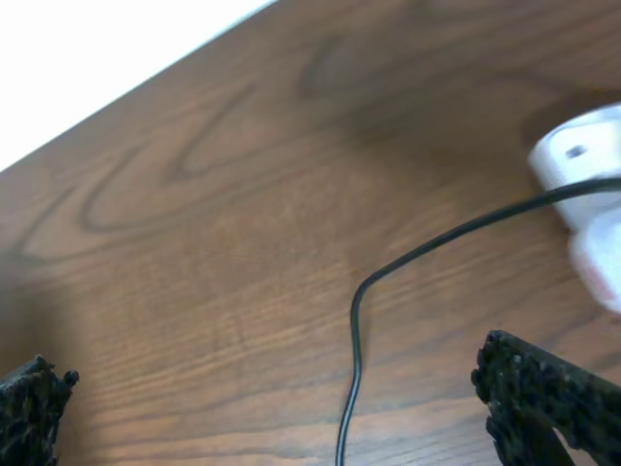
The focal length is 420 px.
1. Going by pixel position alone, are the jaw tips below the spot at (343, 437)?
no
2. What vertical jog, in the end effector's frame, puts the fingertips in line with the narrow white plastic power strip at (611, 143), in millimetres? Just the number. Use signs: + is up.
21
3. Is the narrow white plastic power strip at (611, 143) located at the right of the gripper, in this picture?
yes
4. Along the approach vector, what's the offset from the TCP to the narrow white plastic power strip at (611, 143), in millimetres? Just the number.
152
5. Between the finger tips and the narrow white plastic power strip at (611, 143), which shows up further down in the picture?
the finger tips
